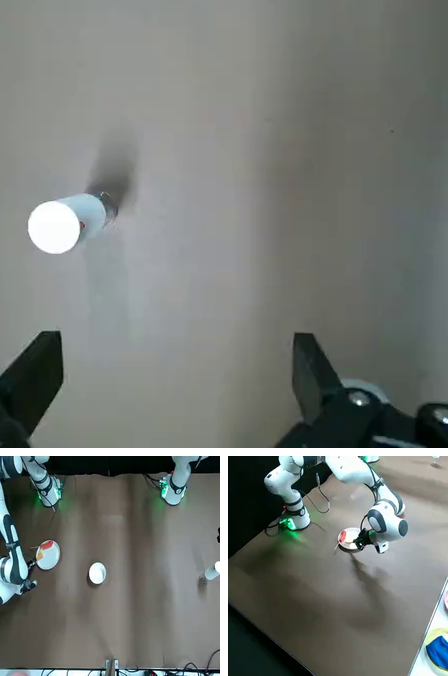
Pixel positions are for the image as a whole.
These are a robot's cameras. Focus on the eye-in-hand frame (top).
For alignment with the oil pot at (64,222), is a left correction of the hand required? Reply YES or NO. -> YES
